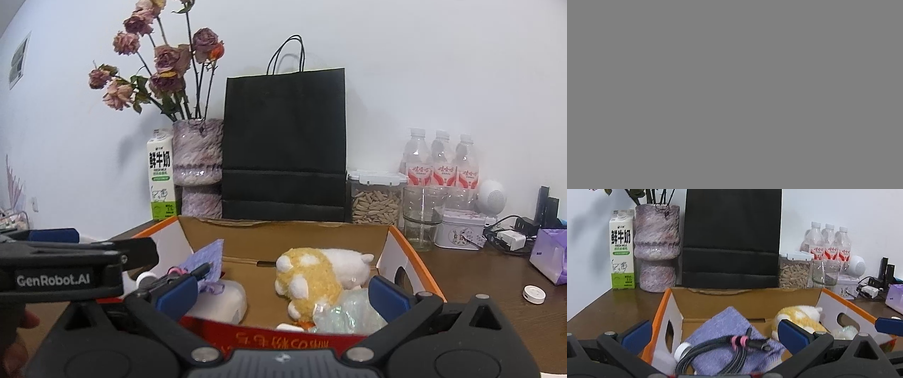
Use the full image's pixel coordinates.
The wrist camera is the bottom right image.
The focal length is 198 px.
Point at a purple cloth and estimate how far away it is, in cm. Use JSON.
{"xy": [716, 328], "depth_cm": 28.0}
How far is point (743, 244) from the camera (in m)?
0.512
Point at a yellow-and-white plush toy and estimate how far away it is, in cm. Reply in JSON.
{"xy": [795, 315], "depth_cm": 29.8}
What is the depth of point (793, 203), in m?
0.594
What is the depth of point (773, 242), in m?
0.505
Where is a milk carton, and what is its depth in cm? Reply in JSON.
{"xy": [622, 248], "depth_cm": 52.5}
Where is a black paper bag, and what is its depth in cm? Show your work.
Location: (729, 232)
Opposite edges: (684, 216), (780, 221)
Size in the image = sqrt((780 - 684)**2 + (221 - 216)**2) = 96 px
Real size ~ 25.2 cm
Depth = focal length * real size / size in the image = 198 * 25.2 / 96 = 52.0 cm
